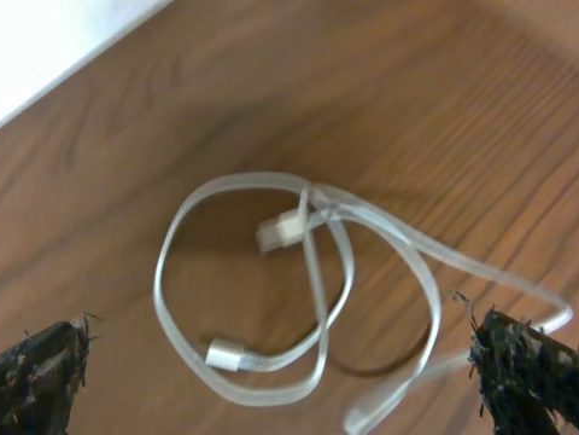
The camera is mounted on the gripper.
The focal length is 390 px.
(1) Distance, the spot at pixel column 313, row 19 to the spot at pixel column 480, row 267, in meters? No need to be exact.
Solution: Approximately 0.18 m
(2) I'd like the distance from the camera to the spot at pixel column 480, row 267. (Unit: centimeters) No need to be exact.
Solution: Approximately 21 cm
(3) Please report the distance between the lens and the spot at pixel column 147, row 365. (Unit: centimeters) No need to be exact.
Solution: Approximately 20 cm
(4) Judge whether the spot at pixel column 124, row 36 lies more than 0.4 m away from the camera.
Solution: No
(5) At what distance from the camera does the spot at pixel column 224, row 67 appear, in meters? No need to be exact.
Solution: Approximately 0.25 m
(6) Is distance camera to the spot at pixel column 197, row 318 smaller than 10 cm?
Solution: No
